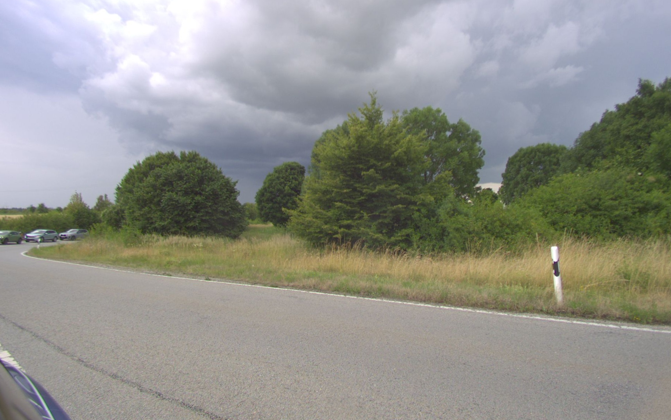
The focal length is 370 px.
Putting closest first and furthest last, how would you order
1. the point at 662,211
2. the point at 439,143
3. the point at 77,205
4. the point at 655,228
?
1. the point at 655,228
2. the point at 662,211
3. the point at 439,143
4. the point at 77,205

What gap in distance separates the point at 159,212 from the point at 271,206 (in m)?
25.1

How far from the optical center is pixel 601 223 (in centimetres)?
1563

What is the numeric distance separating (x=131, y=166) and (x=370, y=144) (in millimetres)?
30535

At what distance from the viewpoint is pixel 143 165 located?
117ft

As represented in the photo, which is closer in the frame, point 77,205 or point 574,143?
point 574,143

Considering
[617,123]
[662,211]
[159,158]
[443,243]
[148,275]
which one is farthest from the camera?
[159,158]

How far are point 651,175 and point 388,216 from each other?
13.1 meters

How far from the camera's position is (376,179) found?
48.5 ft

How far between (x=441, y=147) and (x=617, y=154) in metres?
10.9

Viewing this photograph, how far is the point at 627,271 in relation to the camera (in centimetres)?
813

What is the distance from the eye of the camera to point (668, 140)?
17617mm

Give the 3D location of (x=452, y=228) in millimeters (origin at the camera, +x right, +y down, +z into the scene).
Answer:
(4162, 636, 13103)

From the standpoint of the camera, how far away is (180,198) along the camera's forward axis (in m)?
25.9

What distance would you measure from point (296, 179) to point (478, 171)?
34.0 metres

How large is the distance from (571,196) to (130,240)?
2495 centimetres

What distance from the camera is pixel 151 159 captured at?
36320 millimetres

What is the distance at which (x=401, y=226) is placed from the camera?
15810mm

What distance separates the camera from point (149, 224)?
25869 millimetres

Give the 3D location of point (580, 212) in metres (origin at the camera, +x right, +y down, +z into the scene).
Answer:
(10.77, 0.11, 16.30)

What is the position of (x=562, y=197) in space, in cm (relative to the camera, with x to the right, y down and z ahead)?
(1075, -56, 1755)

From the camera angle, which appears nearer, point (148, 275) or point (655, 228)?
point (148, 275)
